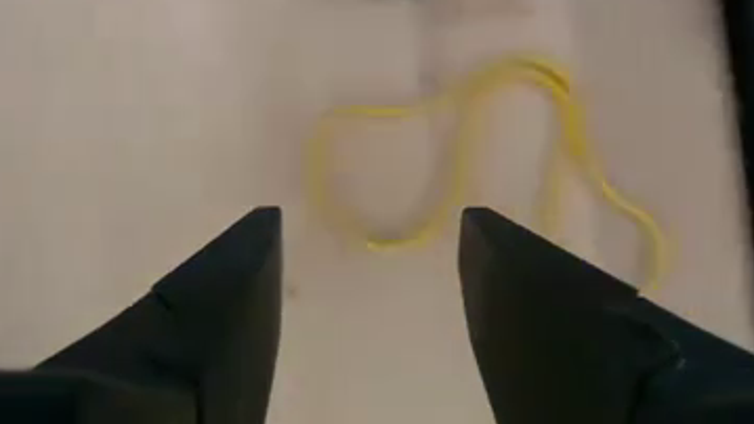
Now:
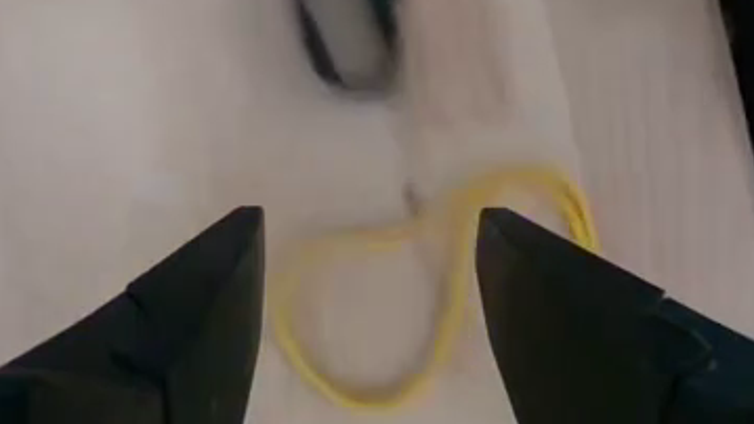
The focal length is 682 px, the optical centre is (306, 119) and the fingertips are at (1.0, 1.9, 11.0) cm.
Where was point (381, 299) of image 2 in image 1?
[395, 160]
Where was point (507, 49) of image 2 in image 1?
out of view
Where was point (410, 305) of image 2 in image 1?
[420, 168]
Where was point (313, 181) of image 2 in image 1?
[344, 58]
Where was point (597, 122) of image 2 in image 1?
[591, 26]
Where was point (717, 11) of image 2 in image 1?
out of view
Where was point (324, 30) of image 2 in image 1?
out of view
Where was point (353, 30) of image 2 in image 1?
out of view
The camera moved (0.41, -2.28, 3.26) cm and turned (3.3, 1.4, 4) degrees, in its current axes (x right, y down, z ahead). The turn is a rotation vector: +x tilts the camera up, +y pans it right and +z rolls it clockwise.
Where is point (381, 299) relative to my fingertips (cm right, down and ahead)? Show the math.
In image 1: (395, 160)
Lens distortion: small
Corrected for the turn = (395, 160) rotated by (-3.3, -1.4, -4) degrees = (383, 194)
Disparity in y = 194 - 299 = -105 px
Pixels from centre = 194 - 119 = 75 px
Depth = (focal length * move down - pixels from centre * move ahead) / disparity = (682 * (-2.28) - 75 * 3.26) / (-105) = (-1554.96 - 244.5) / (-105) = -1799.46 / (-105) = 17.1 cm
Right of the camera = (x - centre x) * depth / focal length = (381 - 306) * 17.1 / 682 = 1.9 cm
Down from the camera = (y - centre y) * depth / focal length = (299 - 119) * 17.1 / 682 = 4.5 cm
Offset = (right, down, depth) - fingertips = (1.9, 4.5, 17.1) - (1.0, 1.9, 11.0) = (0.9, 2.6, 6.1) cm
Would the fingertips close on that exact spot? no
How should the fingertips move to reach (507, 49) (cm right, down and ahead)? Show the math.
In image 1: out of view, so can't triangulate
Depth by eye ~ 17.8 cm
Right of the camera = (x - centre x) * depth / focal length = (507 - 306) * 17.8 / 682 = 5.2 cm
Down from the camera = (y - centre y) * depth / focal length = (49 - 119) * 17.8 / 682 = -1.8 cm
Offset = (right, down, depth) - fingertips = (5.2, -1.8, 17.8) - (1.0, 1.9, 11.0) = (4.2, -3.7, 6.8) cm
Would the fingertips close on that exact spot? no
